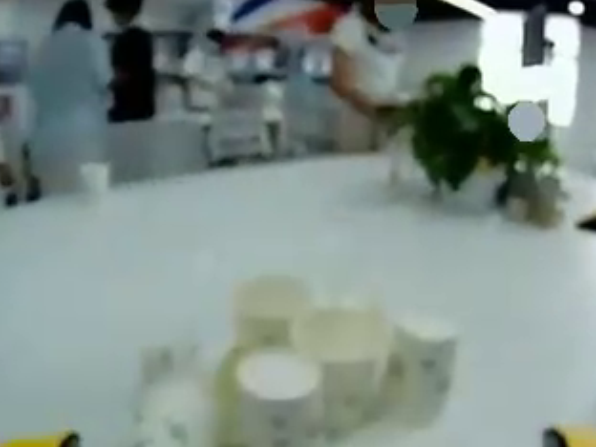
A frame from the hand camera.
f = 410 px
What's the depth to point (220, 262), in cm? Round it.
52 cm
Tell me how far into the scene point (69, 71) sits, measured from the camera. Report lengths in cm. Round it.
172 cm
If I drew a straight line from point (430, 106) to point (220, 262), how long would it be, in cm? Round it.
59 cm
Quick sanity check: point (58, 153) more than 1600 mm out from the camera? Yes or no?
no
